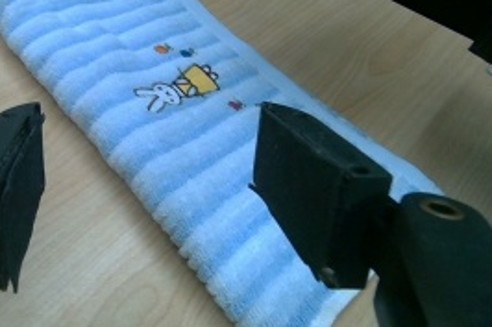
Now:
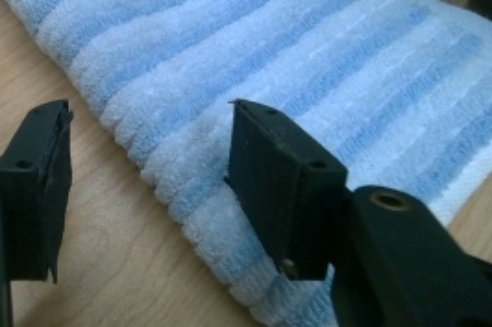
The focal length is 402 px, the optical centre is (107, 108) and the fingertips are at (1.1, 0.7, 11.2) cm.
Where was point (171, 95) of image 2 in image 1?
[197, 200]
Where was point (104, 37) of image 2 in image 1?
[154, 163]
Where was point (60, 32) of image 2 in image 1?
[125, 157]
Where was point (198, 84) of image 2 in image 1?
[213, 192]
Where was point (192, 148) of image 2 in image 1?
[211, 233]
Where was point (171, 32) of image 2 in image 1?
[194, 158]
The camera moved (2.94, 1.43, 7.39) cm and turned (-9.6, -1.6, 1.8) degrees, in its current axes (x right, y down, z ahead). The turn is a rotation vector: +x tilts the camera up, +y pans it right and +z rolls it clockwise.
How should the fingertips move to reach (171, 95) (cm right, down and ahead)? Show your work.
Same point in image 1: (197, 200)
Lens distortion: small
Without the rotation = (197, 200) rotated by (9.6, 1.6, -1.8) degrees = (208, 129)
Parallax in x = 208 - 171 = 37 px
Pixels from centre = 208 - 107 = 101 px
Depth = (focal length * move right - pixels from centre * move ahead) / parallax = (402 * 2.94 - 101 * 7.39) / 37 = (1181.88 - 746.39) / 37 = 435.49 / 37 = 11.8 cm
Right of the camera = (x - centre x) * depth / focal length = (171 - 107) * 11.8 / 402 = 1.9 cm
Down from the camera = (y - centre y) * depth / focal length = (95 - 108) * 11.8 / 402 = -0.4 cm
Offset = (right, down, depth) - fingertips = (1.9, -0.4, 11.8) - (1.1, 0.7, 11.2) = (0.8, -1.1, 0.6) cm
Is that point where the fingertips would close? maybe
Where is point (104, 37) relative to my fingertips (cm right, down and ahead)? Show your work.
Same point in image 1: (154, 163)
Lens distortion: small
Without the rotation = (154, 163) rotated by (9.6, 1.6, -1.8) degrees = (166, 94)
Parallax in x = 166 - 104 = 62 px
Pixels from centre = 166 - 107 = 59 px
Depth = (focal length * move right - pixels from centre * move ahead) / parallax = (402 * 2.94 - 59 * 7.39) / 62 = (1181.88 - 436.01) / 62 = 745.87 / 62 = 12.0 cm
Right of the camera = (x - centre x) * depth / focal length = (104 - 107) * 12.0 / 402 = -0.1 cm
Down from the camera = (y - centre y) * depth / focal length = (37 - 108) * 12.0 / 402 = -2.1 cm
Offset = (right, down, depth) - fingertips = (-0.1, -2.1, 12.0) - (1.1, 0.7, 11.2) = (-1.2, -2.8, 0.8) cm
Is that point where the fingertips would close? no
